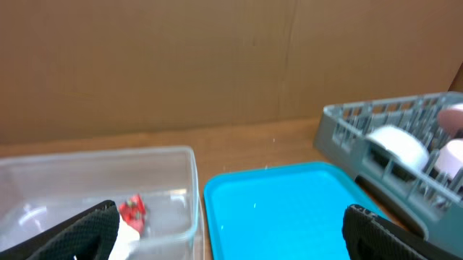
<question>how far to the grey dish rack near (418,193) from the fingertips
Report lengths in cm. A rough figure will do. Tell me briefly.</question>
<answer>About 43 centimetres.</answer>
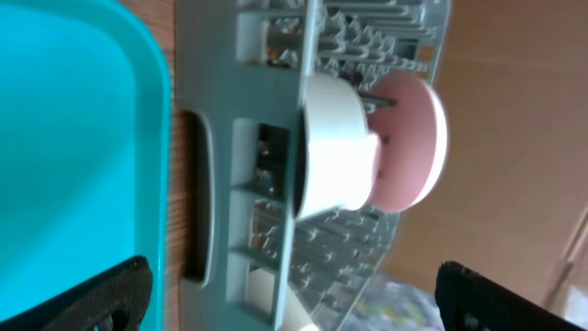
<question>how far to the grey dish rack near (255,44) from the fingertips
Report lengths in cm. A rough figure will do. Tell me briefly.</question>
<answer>About 13 centimetres.</answer>
